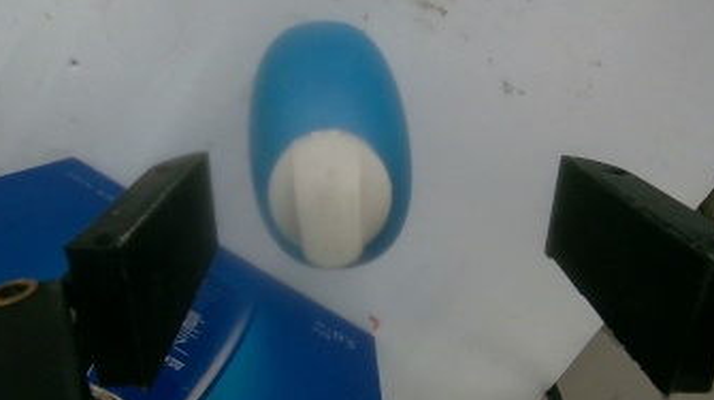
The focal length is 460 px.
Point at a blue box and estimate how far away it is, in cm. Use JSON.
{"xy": [269, 360], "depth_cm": 24.4}
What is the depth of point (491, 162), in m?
0.312
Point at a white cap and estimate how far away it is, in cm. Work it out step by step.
Location: (329, 188)
Opposite edges: (287, 152), (373, 237)
Span in the image = √((373 - 287)² + (237 - 152)²) = 121 px
Physical span ≈ 3.2 cm
Depth = focal length × physical span / span in the image = 460 × 3.2 / 121 = 12.2 cm
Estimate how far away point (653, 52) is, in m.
0.298
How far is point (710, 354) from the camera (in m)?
0.070
